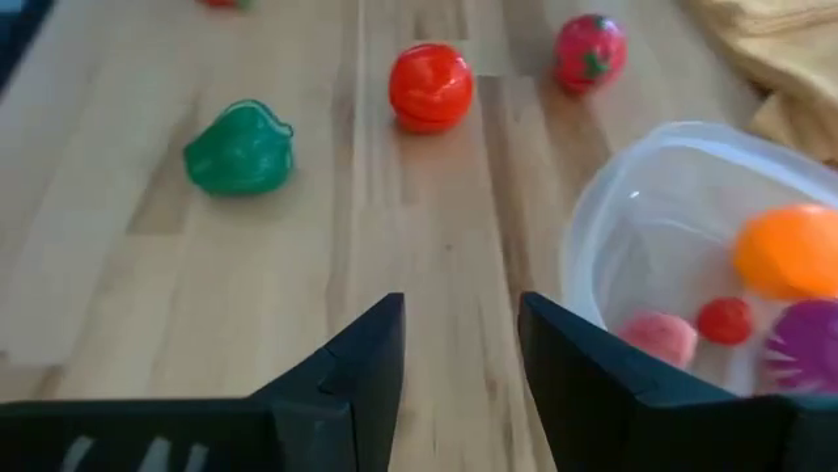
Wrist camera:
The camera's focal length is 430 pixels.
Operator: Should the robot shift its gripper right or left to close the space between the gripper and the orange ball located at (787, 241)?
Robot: right
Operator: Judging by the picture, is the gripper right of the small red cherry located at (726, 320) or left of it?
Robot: left
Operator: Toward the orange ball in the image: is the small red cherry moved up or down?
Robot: up
